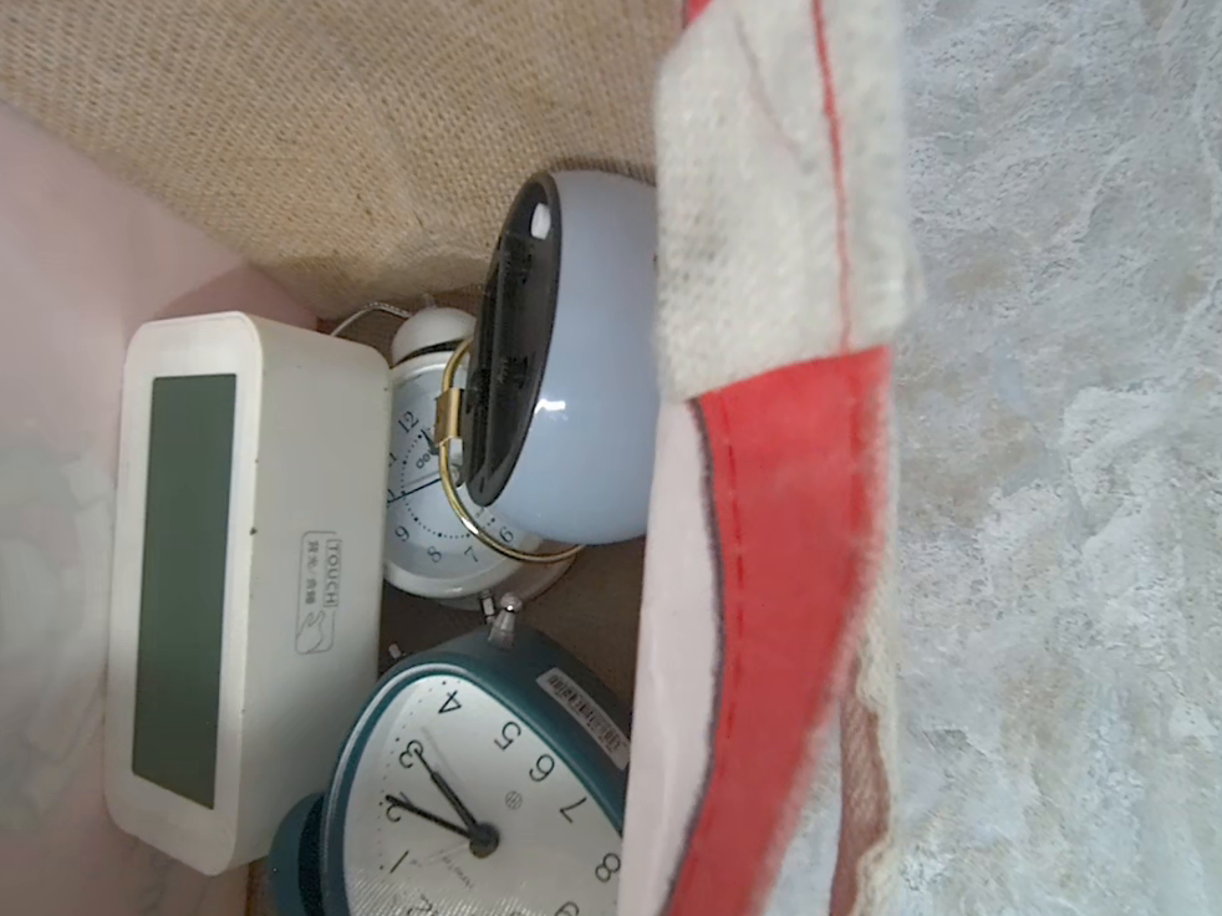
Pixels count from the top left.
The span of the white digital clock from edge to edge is 8 cm.
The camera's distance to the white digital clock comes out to 23 cm.
